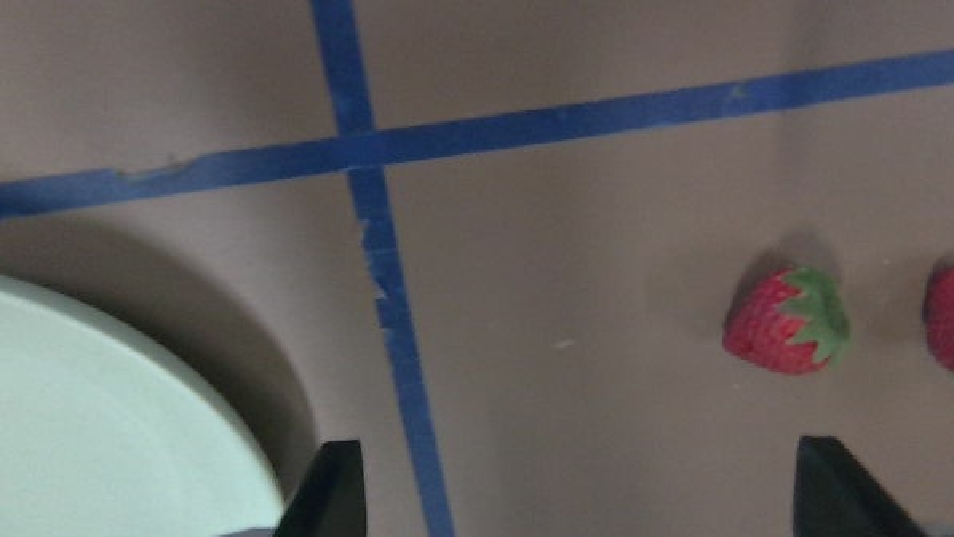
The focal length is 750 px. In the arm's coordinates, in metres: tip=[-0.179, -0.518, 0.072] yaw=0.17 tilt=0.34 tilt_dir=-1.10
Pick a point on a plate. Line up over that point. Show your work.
Plate: pixel (130, 465)
Spot straight below the gripper: (540, 285)
Error right in the picture ≈ -0.132 m
Error up in the picture ≈ -0.051 m
Picture right, in the arm's axes = (cos(yaw), sin(yaw)) = (cos(0.17), sin(0.17)) = (0.986, 0.169)
Picture up, in the arm's axes = (-sin(yaw), cos(yaw)) = (-0.169, 0.986)
Move = error right × picture right + error up × picture up = -0.132 × (0.986, 0.169) + (-0.051) × (-0.169, 0.986) = (-0.122, -0.073) m
New position = tip + move = (-0.179, -0.518) + (-0.122, -0.073) = (-0.301, -0.591) m
Length of the move = √((-0.122)² + (-0.073)²) = 0.142 m
Lined up before moving (within 0.02 m)? 0.142 ≥ 0.02, so no
